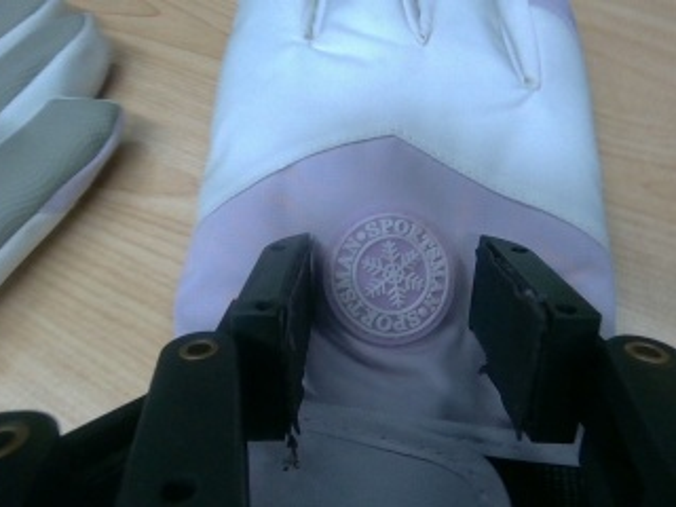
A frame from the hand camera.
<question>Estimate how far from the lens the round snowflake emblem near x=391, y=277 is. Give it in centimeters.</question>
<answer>9 centimeters</answer>
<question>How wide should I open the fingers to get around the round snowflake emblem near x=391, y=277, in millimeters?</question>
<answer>25 millimeters</answer>
